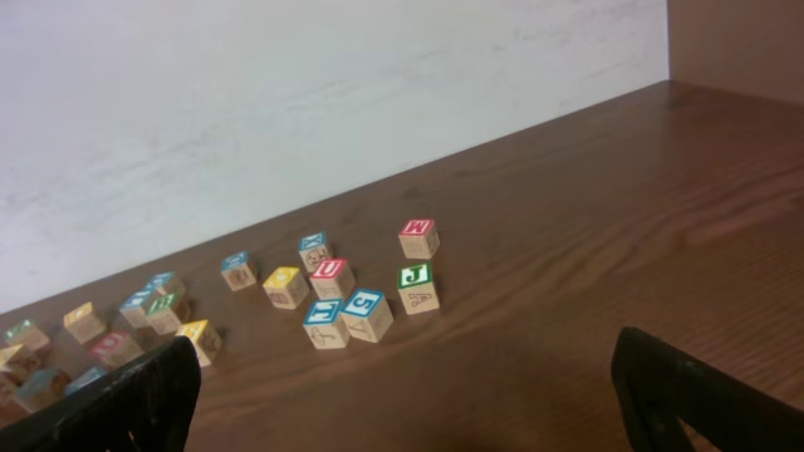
**Question:** Along the approach axis only, how far from the fingertips to the block at (367, 314)? Use cm. Leave out the unit.
**Answer:** 19.6

**Question:** From the tips of the fingers, how far is it to the cube at (417, 286)? Use cm. Leave out the unit.
**Answer:** 24.9

